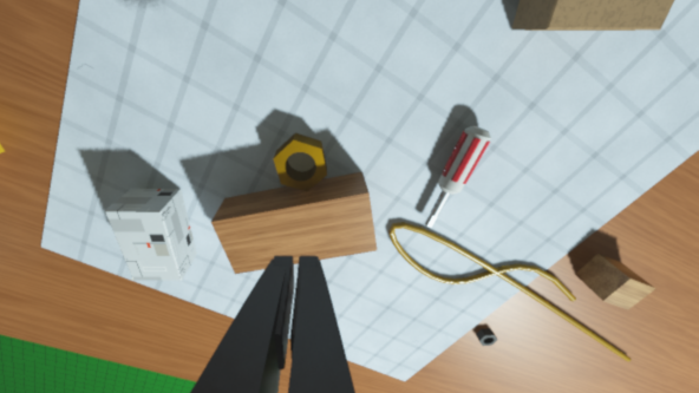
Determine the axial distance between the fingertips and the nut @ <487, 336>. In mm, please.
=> 103 millimetres.
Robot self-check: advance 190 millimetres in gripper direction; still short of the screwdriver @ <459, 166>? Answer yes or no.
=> No.
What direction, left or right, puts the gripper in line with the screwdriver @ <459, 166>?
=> Right.
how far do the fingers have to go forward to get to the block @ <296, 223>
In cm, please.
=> 7.5 centimetres.
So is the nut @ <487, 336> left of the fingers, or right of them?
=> Right.
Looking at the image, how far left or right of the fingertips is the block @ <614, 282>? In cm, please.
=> 24.3 centimetres right.
